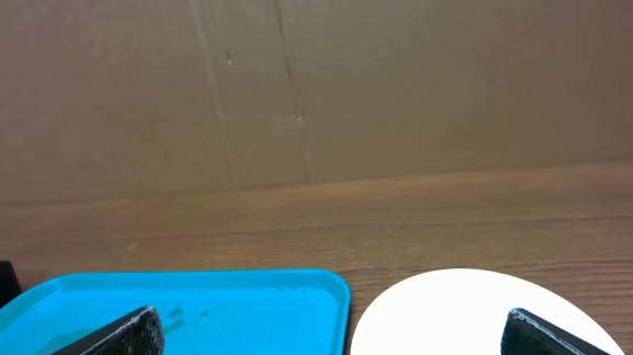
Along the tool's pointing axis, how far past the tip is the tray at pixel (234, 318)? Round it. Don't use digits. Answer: twenty centimetres
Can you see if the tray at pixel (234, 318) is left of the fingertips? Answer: yep
